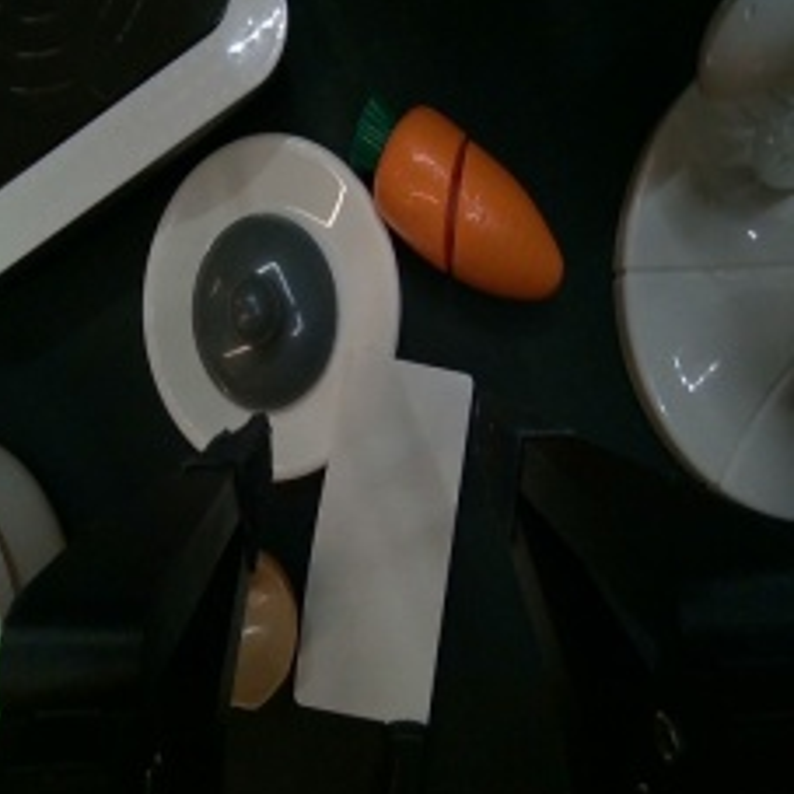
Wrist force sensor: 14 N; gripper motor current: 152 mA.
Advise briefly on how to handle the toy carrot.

Grip both halves together gently.

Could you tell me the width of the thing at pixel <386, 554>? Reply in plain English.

To grasp the thing at pixel <386, 554>, the gripper must open about 2.0 inches.

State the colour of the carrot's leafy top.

The carrot's leafy top is green.

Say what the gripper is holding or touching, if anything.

The gripper does not appear to be holding anything firmly, though a pale flat blade-like object lies between its open jaws.

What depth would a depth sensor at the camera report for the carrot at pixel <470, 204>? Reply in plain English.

The depth at the carrot at pixel <470, 204> is 7.6 inches.

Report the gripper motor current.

The gripper motor current is 152 mA.

